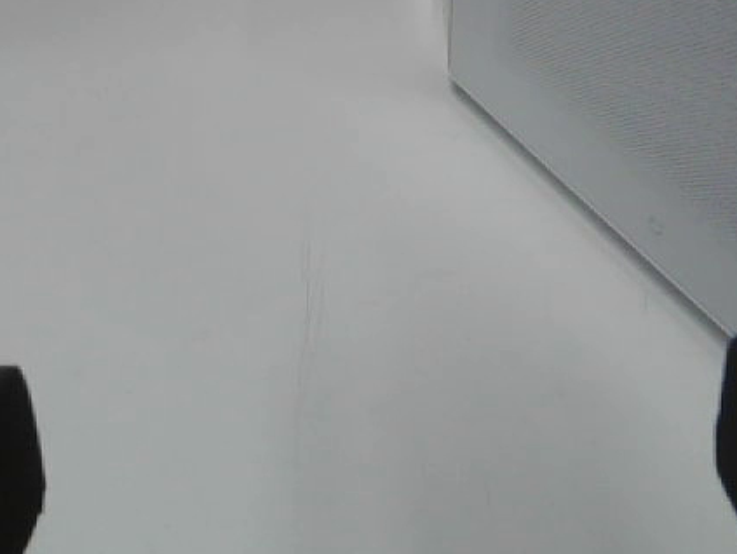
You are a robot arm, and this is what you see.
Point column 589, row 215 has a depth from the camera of 47 centimetres.
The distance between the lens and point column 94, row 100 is 56 centimetres.
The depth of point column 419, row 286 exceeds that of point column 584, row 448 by 6 centimetres.
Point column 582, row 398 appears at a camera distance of 41 centimetres.
